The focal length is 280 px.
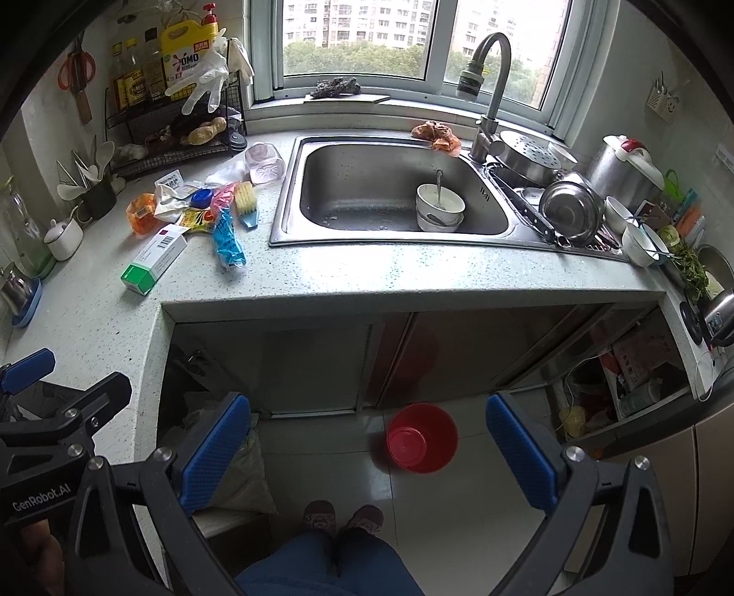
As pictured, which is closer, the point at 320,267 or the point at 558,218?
the point at 320,267

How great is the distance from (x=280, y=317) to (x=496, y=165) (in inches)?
24.73

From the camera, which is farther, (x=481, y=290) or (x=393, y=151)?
(x=393, y=151)

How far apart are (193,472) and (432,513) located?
1017 millimetres

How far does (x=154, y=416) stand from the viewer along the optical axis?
25.8cm

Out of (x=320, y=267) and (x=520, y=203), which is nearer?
(x=320, y=267)

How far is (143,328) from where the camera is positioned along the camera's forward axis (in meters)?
0.277

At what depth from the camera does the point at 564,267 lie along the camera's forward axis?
1.312 ft

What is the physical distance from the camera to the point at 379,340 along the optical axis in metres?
0.478

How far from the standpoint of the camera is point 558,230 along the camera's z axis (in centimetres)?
45.2

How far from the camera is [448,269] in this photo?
1.193 ft

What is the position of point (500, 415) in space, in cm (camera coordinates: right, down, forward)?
(4.9, 3.8, 9.2)

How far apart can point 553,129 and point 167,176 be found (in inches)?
45.70

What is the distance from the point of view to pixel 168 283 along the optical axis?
12.50 inches

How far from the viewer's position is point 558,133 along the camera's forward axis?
0.670 meters

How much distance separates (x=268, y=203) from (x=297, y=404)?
584 millimetres

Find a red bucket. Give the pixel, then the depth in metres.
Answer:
(422, 437), 0.928 metres

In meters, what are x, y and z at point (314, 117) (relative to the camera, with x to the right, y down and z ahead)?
(-0.142, -0.511, 0.591)
